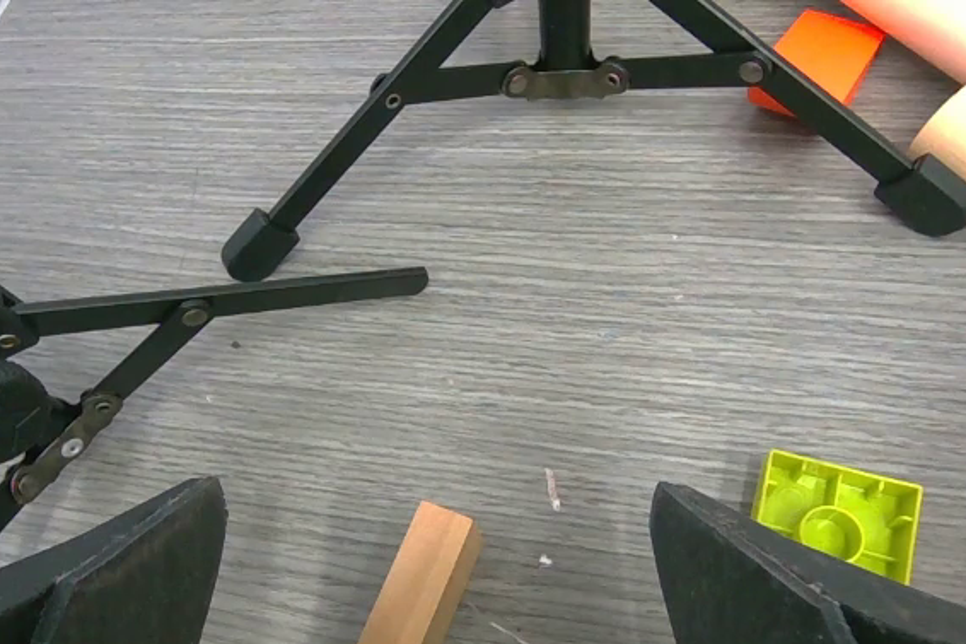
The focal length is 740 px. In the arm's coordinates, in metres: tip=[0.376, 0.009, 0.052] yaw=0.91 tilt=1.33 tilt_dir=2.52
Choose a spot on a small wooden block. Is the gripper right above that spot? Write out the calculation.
Small wooden block: pixel (408, 619)
Going straight down, the gripper lands at: (442, 521)
Gap right in the image: about -0.007 m
Gap up in the image: about -0.021 m
Image right, in the arm's axes = (cos(yaw), sin(yaw)) = (cos(0.91), sin(0.91)) = (0.614, 0.790)
Image up, in the arm's axes = (-sin(yaw), cos(yaw)) = (-0.790, 0.614)
Move = gap right * image right + gap up * image up = -0.007 * (0.614, 0.790) + (-0.021) * (-0.790, 0.614) = (0.012, -0.018) m
New position = tip + move = (0.376, 0.009) + (0.012, -0.018) = (0.388, -0.009) m
Distance to move = sqrt(0.012^2 + (-0.018)^2) = 0.022 m
Lined up (within 0.02 m)? 0.022 >= 0.02, so no
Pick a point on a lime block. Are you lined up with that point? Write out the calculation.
Lime block: pixel (843, 513)
Going straight down, the gripper lands at: (442, 521)
Gap right in the image: about 0.086 m
Gap up in the image: about 0.001 m
Image right, in the arm's axes = (cos(yaw), sin(yaw)) = (cos(0.91), sin(0.91)) = (0.614, 0.790)
Image up, in the arm's axes = (-sin(yaw), cos(yaw)) = (-0.790, 0.614)
Move = gap right * image right + gap up * image up = 0.086 * (0.614, 0.790) + 0.001 * (-0.790, 0.614) = (0.052, 0.069) m
New position = tip + move = (0.376, 0.009) + (0.052, 0.069) = (0.428, 0.078) m
Distance to move = sqrt(0.052^2 + 0.069^2) = 0.086 m
Lined up (within 0.02 m)? 0.086 >= 0.02, so no
